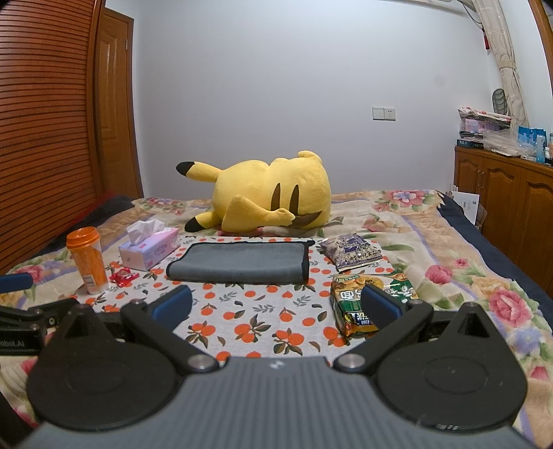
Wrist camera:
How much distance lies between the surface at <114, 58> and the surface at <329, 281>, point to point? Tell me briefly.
approx 2.25 m
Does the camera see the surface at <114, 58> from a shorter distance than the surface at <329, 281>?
No
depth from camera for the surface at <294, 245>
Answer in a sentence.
The camera is 0.63 m from the surface at <294, 245>.
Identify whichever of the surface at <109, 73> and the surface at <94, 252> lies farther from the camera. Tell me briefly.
The surface at <109, 73>, I'd say.
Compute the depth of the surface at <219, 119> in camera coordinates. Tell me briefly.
Close to 1.76 m.
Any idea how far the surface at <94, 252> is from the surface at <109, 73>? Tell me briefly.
Looks like 1.85 m.
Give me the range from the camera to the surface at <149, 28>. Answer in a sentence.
The depth is 1.52 m.
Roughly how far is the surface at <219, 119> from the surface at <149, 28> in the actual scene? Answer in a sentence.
The distance is about 1.19 m.
